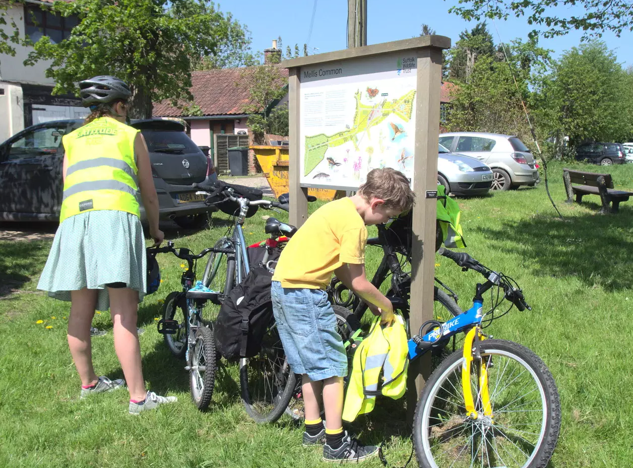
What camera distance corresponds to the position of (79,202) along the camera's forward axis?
3668 millimetres

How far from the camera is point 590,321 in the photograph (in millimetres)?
5258

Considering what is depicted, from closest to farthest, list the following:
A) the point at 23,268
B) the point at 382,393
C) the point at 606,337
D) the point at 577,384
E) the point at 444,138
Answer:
1. the point at 382,393
2. the point at 577,384
3. the point at 606,337
4. the point at 23,268
5. the point at 444,138

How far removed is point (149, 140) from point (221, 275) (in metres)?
5.16

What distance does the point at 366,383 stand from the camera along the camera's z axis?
3262mm

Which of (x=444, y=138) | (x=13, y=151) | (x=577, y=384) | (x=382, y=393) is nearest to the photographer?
(x=382, y=393)

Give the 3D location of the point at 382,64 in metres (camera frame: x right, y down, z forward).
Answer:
(0.37, -0.96, 3.60)

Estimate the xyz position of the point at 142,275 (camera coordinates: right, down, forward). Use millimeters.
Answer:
(-1029, 245, 3754)

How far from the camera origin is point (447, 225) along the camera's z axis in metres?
3.87

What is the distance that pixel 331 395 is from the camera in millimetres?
3280

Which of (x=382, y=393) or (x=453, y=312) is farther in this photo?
(x=453, y=312)

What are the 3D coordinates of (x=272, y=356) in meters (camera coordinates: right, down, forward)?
(-0.27, 0.76, 3.90)

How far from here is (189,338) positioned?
4.18 m

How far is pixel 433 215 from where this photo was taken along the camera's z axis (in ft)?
11.5

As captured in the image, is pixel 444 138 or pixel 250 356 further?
pixel 444 138

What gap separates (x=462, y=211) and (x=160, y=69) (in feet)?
21.6

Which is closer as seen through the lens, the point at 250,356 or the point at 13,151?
the point at 250,356

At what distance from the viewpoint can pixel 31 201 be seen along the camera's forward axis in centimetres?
986

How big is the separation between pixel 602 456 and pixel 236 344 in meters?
2.01

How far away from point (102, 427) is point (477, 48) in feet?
251

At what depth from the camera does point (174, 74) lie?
13166mm

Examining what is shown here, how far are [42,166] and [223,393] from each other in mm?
6859

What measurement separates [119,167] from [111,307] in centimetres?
86
